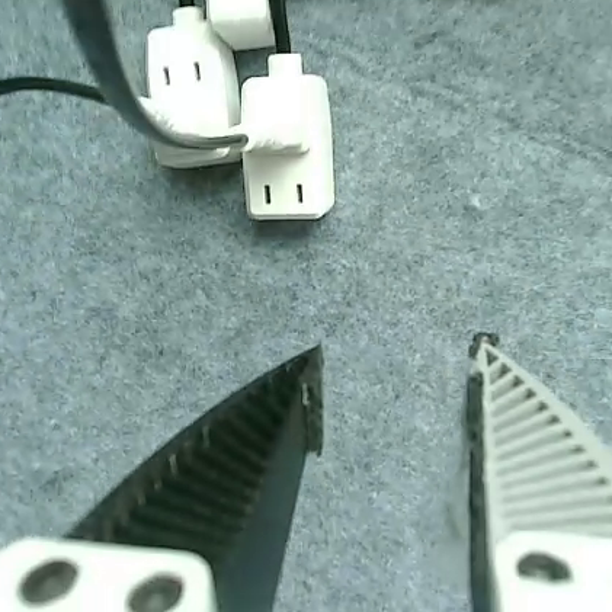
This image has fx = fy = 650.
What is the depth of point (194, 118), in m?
0.231
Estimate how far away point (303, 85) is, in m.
0.228
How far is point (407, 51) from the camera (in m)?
0.241
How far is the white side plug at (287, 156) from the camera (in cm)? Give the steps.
Actual span ≈ 5.7 cm
Edges: (283, 56), (290, 218)
Span in the image = √((290 - 283)² + (218 - 56)²) = 162 px
Distance from the camera = focal length × actual span / span in the image = 650 × 5.7 / 162 = 22.9 cm
